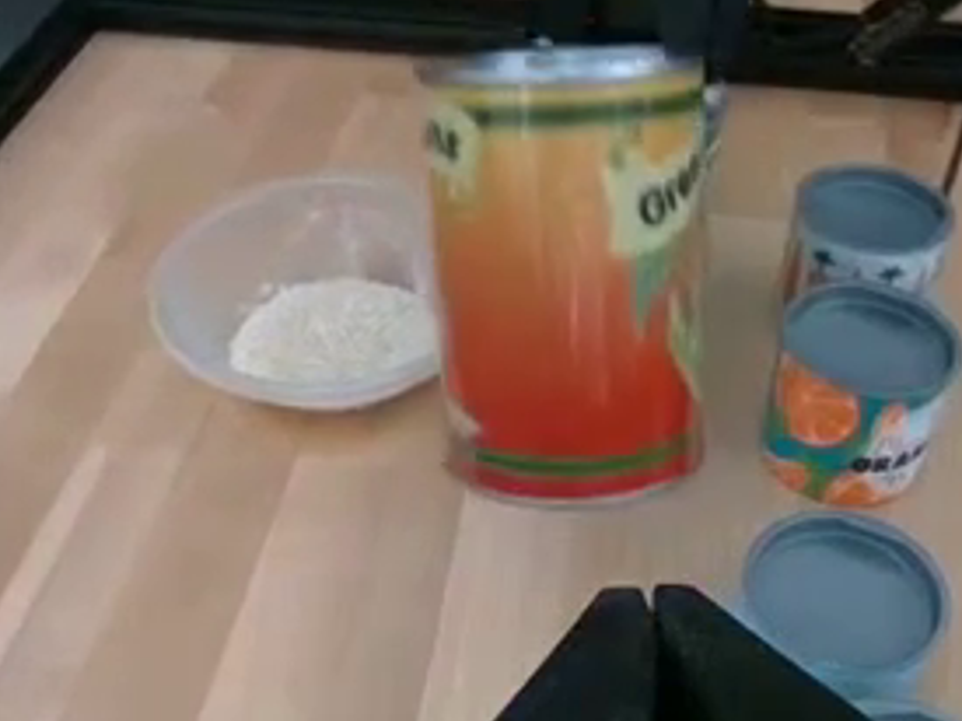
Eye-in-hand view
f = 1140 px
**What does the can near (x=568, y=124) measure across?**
Roughly 6 centimeters.

